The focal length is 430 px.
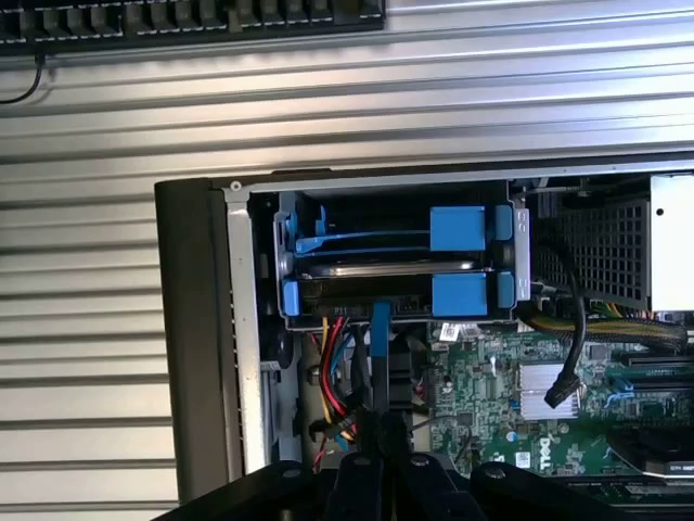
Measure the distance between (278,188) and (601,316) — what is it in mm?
260

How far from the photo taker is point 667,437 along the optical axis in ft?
1.004

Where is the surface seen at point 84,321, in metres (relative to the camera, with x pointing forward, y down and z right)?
(0.388, 0.052, -0.240)

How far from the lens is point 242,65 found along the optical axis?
1.198 ft

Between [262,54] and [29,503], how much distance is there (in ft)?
1.520

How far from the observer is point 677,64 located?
349 mm

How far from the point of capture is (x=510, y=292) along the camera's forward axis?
7.94 inches

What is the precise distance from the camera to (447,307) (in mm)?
209

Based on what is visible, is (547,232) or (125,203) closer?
(547,232)

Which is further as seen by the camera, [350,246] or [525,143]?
[525,143]

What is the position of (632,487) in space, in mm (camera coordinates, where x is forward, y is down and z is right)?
(332, 175, 226)

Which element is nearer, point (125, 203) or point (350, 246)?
point (350, 246)

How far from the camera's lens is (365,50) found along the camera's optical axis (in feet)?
1.180

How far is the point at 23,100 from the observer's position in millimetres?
375

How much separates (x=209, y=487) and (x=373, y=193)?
17.2 centimetres

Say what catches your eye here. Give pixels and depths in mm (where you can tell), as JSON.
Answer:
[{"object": "disk", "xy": [381, 268], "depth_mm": 218}, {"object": "blue cable", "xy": [339, 350]}]

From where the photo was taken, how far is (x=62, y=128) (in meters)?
0.376

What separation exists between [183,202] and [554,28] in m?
0.338
